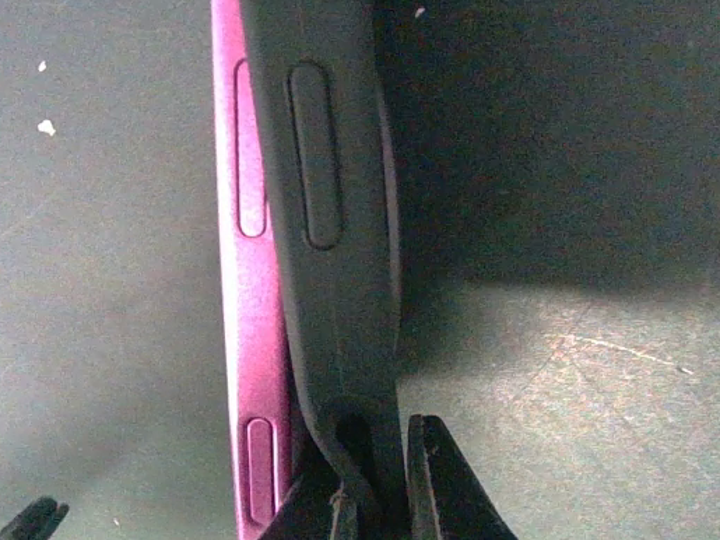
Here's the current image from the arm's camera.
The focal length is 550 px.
Quick one: the surface at 104,473 nearer the lens than the surface at 590,203? (yes/no)
Answer: no
please estimate depth for the surface at 625,451
Answer: 12.3 centimeters
How far does the surface at 550,202 lie from the point of view of this shot?
Answer: 11.1 centimeters
